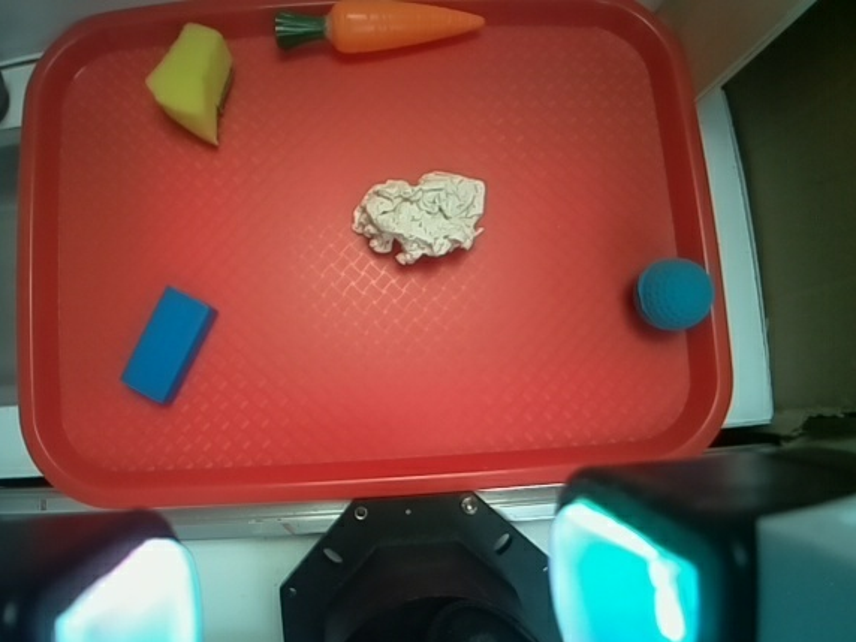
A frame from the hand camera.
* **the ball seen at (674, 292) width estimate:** 0.04 m
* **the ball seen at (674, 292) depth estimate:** 0.25 m
